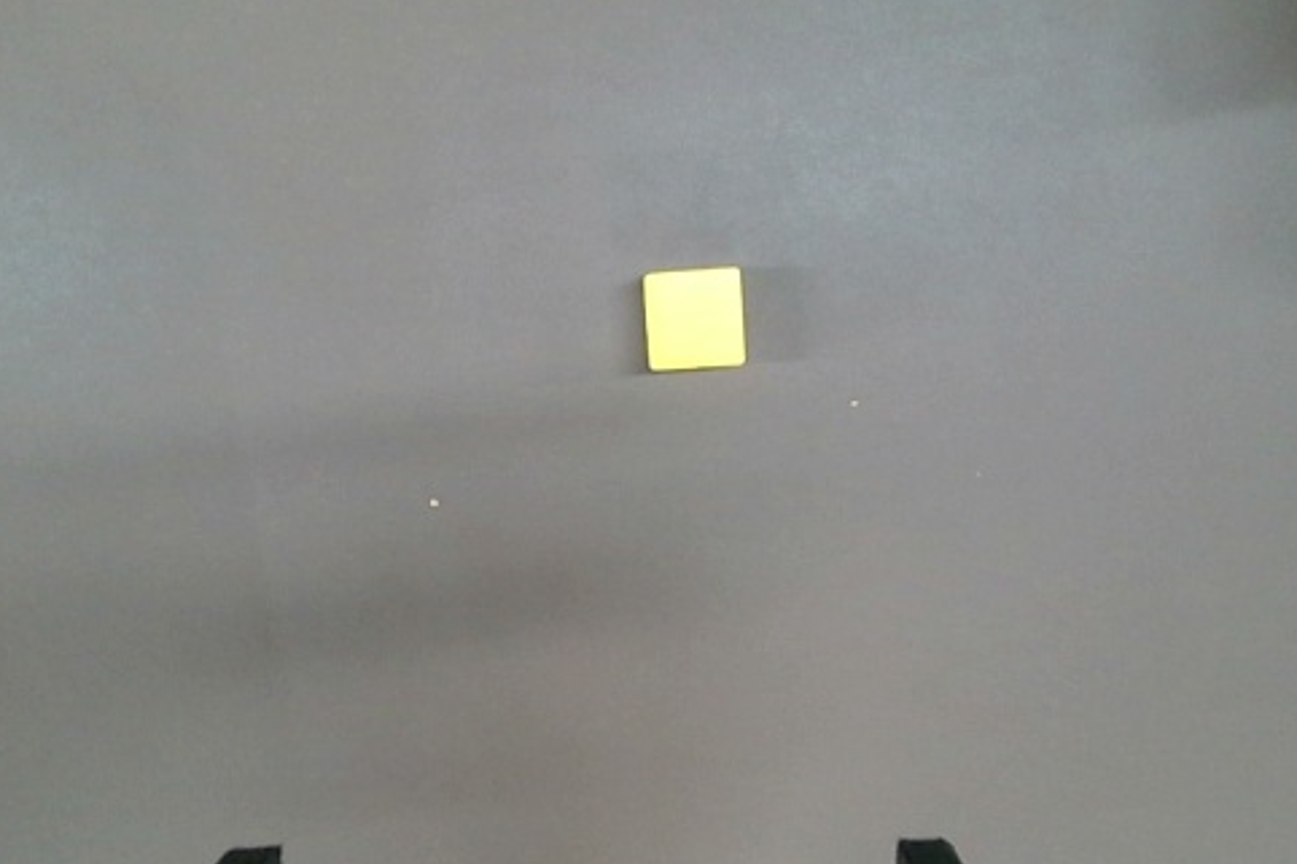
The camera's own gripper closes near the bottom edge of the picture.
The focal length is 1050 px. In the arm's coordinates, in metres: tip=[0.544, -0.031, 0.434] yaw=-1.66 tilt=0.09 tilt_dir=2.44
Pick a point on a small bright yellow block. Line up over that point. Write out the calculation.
Small bright yellow block: pixel (692, 305)
Going straight down, the gripper lands at: (674, 441)
Offset right in the picture: about 0.011 m
Offset up in the picture: about 0.077 m
Picture right, in the arm's axes = (cos(yaw), sin(yaw)) = (cos(-1.66), sin(-1.66)) = (-0.089, -0.996)
Picture up, in the arm's axes = (-sin(yaw), cos(yaw)) = (0.996, -0.089)
Move = offset right * picture right + offset up * picture up = 0.011 * (-0.089, -0.996) + 0.077 * (0.996, -0.089) = (0.076, -0.018) m
New position = tip + move = (0.544, -0.031) + (0.076, -0.018) = (0.620, -0.049) m
Length of the move = sqrt(0.076^2 + (-0.018)^2) = 0.078 m
Lined up before moving (within 0.02 m)? 0.078 >= 0.02, so no
